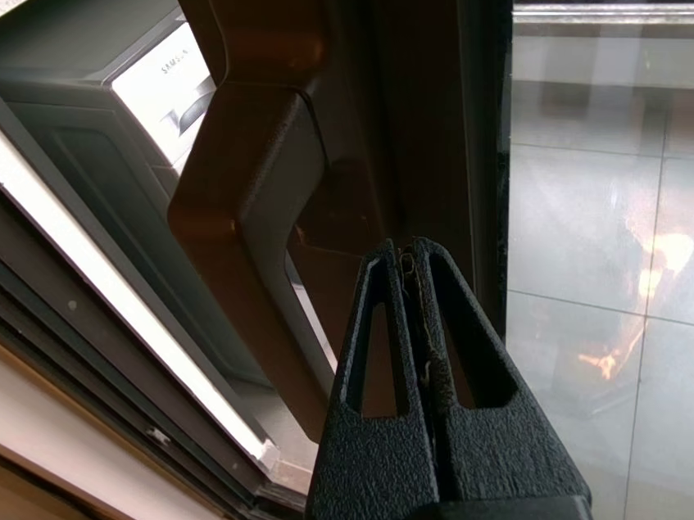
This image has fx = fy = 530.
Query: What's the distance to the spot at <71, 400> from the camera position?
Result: I'd estimate 72.1 cm.
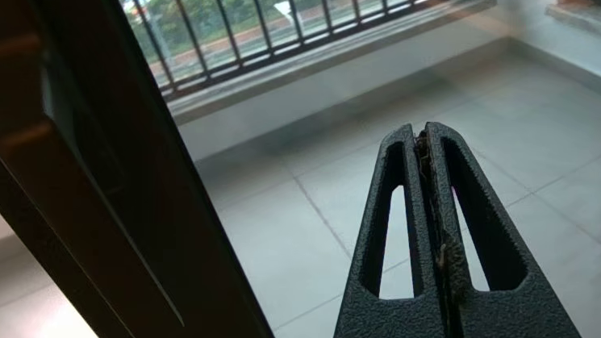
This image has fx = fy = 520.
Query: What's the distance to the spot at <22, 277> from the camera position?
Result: I'd estimate 183.4 cm.
